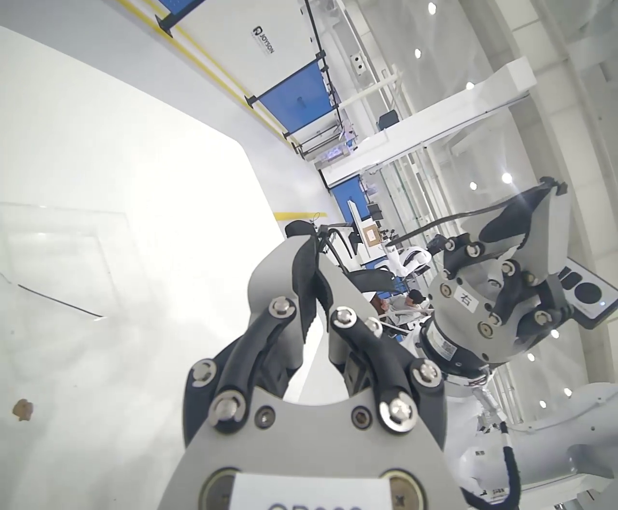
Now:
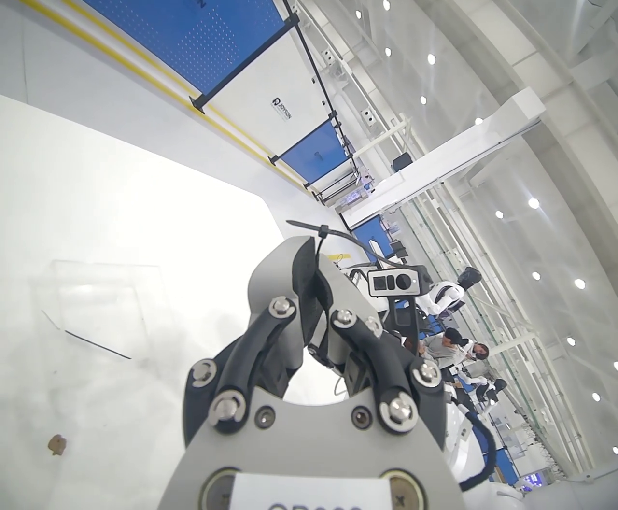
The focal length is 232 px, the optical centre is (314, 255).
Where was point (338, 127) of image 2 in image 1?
[325, 71]
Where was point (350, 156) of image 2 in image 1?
[335, 107]
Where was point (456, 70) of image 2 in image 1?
[456, 26]
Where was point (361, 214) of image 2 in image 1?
[341, 173]
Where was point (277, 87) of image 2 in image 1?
[259, 13]
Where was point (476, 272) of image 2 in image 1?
[444, 239]
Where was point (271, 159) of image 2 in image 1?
[248, 100]
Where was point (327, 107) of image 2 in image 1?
[315, 45]
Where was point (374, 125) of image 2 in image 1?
[364, 74]
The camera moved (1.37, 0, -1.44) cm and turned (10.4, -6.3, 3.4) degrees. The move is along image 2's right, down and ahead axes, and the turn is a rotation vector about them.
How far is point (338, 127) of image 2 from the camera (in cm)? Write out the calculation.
Same point in image 1: (325, 71)
Lens distortion: small
Without the rotation = (325, 71) rotated by (-10.4, 6.3, -3.4) degrees = (339, 129)
Disparity in y = 129 − 127 = 2 px, too small to triangulate
Depth by eye ≈ 317.7 cm
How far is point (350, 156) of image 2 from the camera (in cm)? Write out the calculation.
Same point in image 1: (335, 107)
Lens distortion: small
Without the rotation = (335, 107) rotated by (-10.4, 6.3, -3.4) degrees = (351, 158)
Disparity in y = 158 − 156 = 2 px, too small to triangulate
Depth by eye ≈ 399.1 cm
